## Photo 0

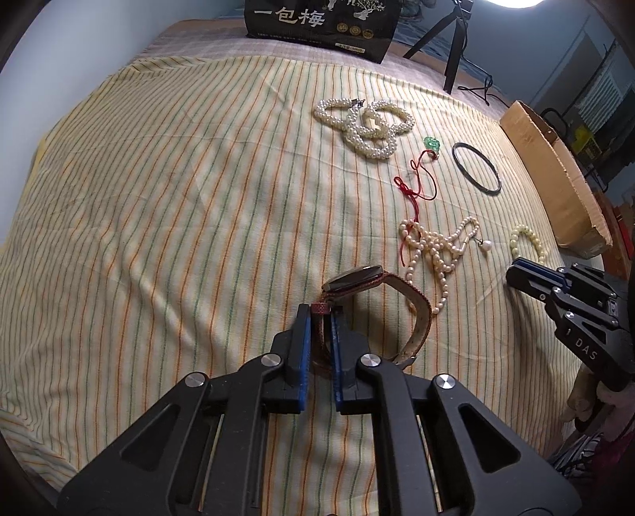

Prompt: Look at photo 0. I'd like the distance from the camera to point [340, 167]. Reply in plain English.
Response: The depth at point [340, 167] is 0.170 m.

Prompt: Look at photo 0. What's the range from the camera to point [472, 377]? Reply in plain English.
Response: The camera is separated from point [472, 377] by 0.124 m.

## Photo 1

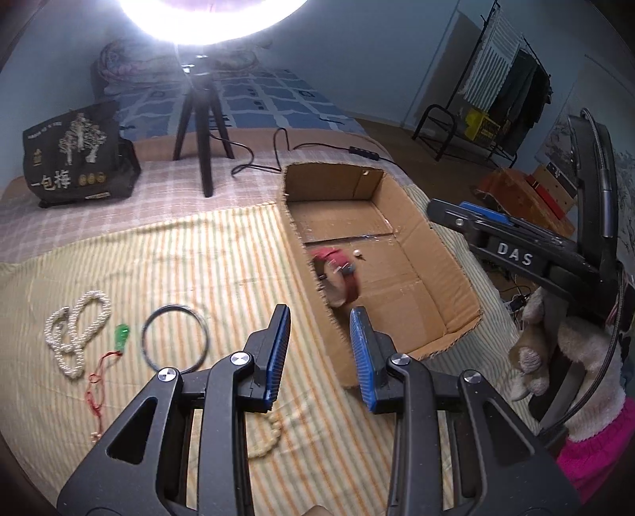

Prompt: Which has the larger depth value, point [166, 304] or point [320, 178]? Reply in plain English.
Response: Of point [166, 304] and point [320, 178], the camera is farther from point [320, 178].

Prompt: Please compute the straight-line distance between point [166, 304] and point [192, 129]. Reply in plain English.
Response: A string stretched from point [166, 304] to point [192, 129] would measure 0.447 m.

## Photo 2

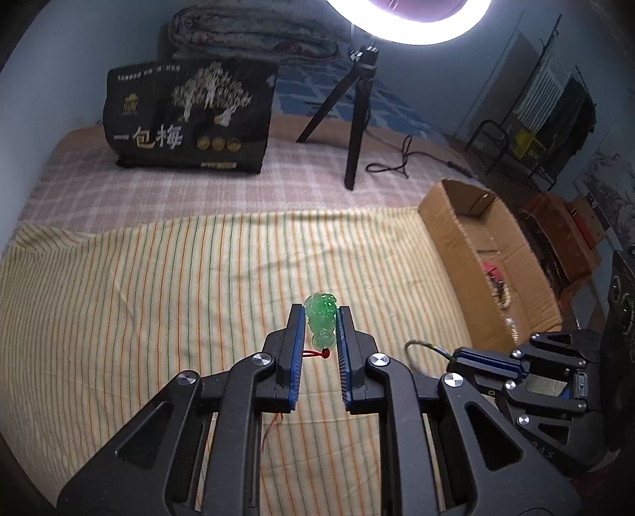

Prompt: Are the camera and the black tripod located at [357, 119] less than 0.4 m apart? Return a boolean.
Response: True

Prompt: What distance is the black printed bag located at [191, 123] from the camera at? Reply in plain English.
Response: The depth of the black printed bag located at [191, 123] is 0.235 m.

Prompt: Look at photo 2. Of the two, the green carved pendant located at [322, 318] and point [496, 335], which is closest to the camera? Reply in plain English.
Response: Between the green carved pendant located at [322, 318] and point [496, 335], the lens is nearest to the green carved pendant located at [322, 318].

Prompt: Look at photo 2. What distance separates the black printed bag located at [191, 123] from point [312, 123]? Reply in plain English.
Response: The segment joining the black printed bag located at [191, 123] and point [312, 123] has a length of 0.191 m.

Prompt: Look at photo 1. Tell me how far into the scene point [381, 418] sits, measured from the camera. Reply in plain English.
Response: From where the picture was taken, point [381, 418] is about 0.190 m away.

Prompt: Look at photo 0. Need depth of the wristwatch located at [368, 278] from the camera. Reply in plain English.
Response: The wristwatch located at [368, 278] appears at a camera distance of 0.115 m.

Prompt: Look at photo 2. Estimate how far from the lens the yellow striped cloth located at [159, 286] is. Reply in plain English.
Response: Relative to the camera, the yellow striped cloth located at [159, 286] sits at a depth of 0.187 m.

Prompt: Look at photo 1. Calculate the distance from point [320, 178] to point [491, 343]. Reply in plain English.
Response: The 3D distance between point [320, 178] and point [491, 343] comes to 0.354 m.

